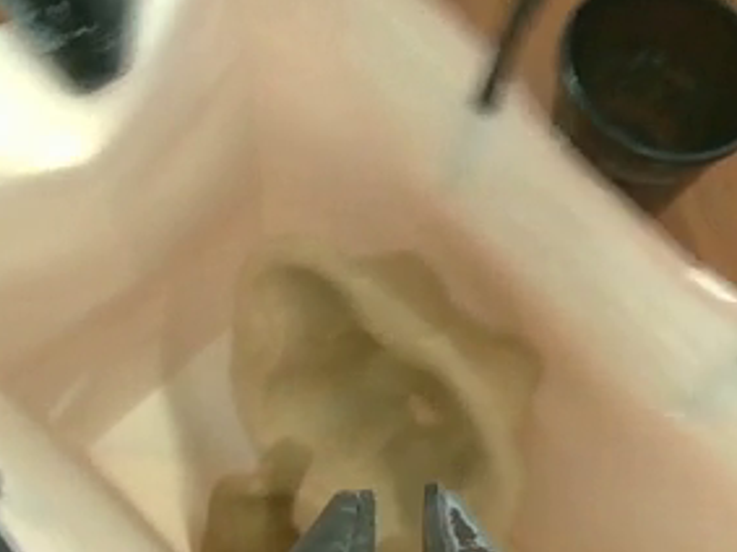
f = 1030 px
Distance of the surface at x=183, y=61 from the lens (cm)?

Roughly 23.1 cm.

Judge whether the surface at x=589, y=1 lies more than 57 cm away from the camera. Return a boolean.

False

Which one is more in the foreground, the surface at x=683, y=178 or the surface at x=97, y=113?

Closer: the surface at x=97, y=113

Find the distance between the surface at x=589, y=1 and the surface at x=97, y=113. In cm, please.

~26.4 cm

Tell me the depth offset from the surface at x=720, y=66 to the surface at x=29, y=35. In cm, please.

I'd say -23.8 cm.

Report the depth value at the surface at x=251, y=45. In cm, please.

24.2 cm.

